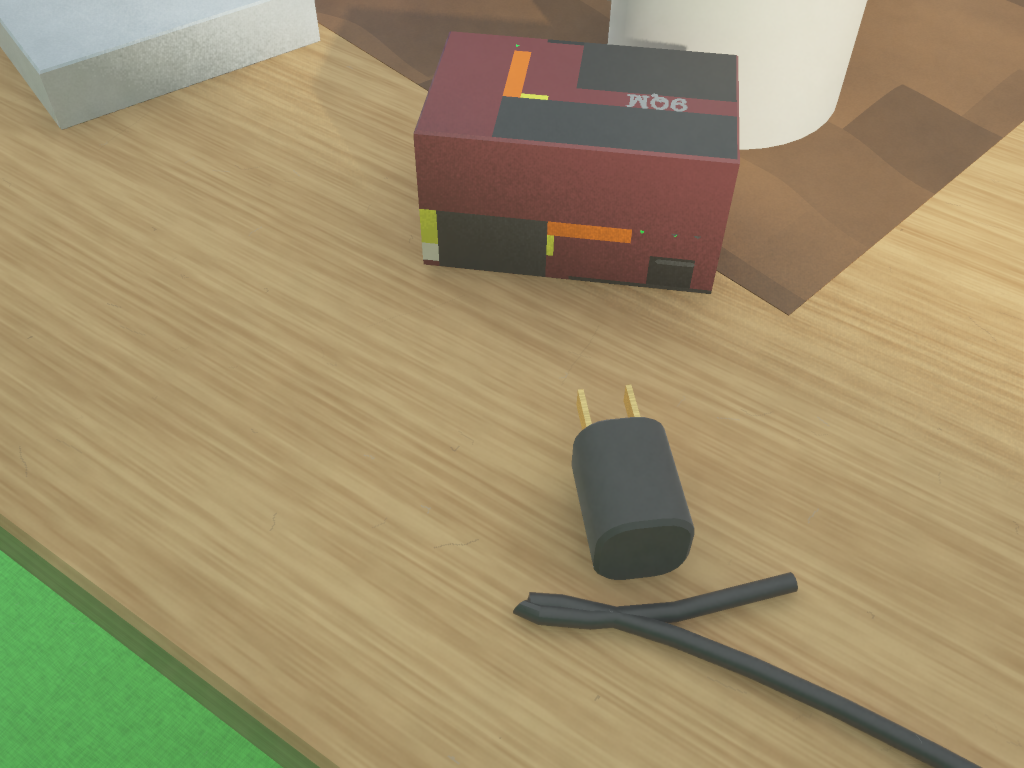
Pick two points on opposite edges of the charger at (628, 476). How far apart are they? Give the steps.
Actual span ~ 3.8 cm
Edge pixels: (616, 419), (650, 576)
Span in the image = sqrt((650 - 616)**2 + (576 - 419)**2) = 161 px
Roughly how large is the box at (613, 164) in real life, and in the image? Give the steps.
Actual span ~ 8.9 cm
Edge pixels: (414, 148), (736, 175)
Span in the image = sqrt((736 - 414)**2 + (175 - 148)**2) = 323 px
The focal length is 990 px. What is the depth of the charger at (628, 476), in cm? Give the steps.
Distance = focal length * actual span / span in the image = 990 * 3.8 / 161 = 23.4 cm
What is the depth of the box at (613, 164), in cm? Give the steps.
Distance = focal length * actual span / span in the image = 990 * 8.9 / 323 = 27.3 cm
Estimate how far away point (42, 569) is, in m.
0.254
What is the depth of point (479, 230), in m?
0.296
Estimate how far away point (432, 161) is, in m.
0.280
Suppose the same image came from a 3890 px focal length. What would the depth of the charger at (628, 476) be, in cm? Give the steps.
Distance = focal length * actual span / span in the image = 3890 * 3.8 / 161 = 91.8 cm
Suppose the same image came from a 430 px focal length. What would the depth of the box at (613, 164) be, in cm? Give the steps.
Distance = focal length * actual span / span in the image = 430 * 8.9 / 323 = 11.8 cm
